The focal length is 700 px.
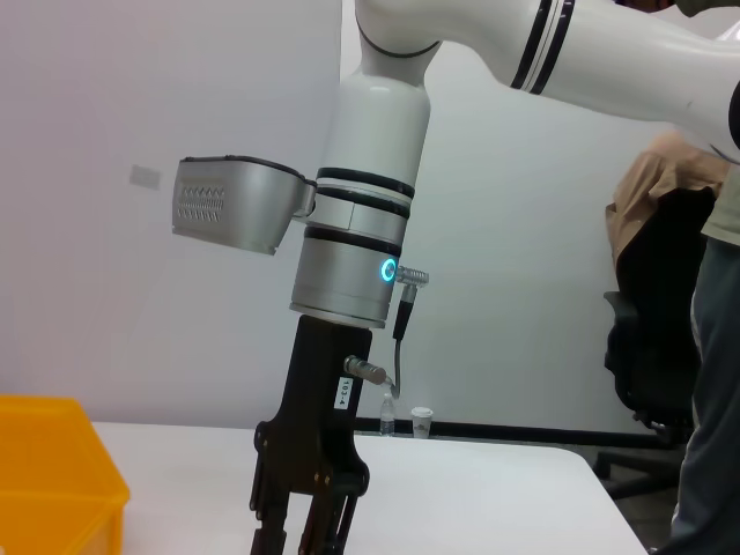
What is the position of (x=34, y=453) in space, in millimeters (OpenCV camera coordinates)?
(-203, 107, 439)

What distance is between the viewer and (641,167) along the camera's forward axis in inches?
99.08

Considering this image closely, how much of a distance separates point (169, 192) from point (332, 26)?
24.1 cm

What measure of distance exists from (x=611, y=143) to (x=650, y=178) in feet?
0.639

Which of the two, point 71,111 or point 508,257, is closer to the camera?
point 71,111

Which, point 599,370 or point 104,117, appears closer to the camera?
point 104,117

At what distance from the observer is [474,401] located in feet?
9.199

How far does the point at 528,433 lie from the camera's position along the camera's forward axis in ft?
9.445

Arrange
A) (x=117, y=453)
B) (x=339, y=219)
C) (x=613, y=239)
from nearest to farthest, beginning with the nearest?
(x=339, y=219), (x=117, y=453), (x=613, y=239)

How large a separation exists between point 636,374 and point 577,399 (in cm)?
69.5

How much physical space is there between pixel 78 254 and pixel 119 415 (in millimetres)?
182

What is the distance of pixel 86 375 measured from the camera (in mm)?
774

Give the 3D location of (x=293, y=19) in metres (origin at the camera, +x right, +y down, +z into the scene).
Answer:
(-0.069, -0.264, 0.715)

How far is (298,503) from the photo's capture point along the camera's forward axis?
576 millimetres

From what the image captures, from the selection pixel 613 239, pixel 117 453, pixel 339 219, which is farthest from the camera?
pixel 613 239

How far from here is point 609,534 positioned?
545 mm

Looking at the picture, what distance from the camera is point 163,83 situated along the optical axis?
2.382ft

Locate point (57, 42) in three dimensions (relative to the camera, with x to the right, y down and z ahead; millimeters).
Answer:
(-308, -242, 719)

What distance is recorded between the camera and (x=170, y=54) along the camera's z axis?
721 mm

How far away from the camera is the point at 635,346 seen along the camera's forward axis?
213.4 cm

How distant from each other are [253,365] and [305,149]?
0.792ft

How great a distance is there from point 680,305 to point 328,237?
2134 mm
